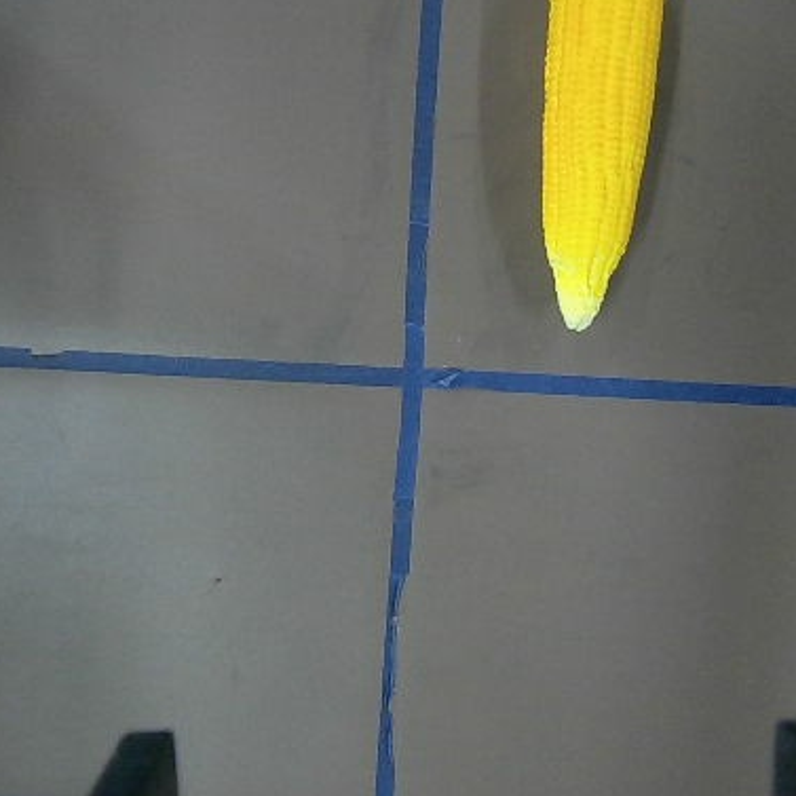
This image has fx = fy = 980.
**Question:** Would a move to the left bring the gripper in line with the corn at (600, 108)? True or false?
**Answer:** false

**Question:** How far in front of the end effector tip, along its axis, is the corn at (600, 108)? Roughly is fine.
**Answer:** Close to 0.29 m.

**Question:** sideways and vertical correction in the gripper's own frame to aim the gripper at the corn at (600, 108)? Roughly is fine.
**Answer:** It's 0.08 m right and 0.16 m up.

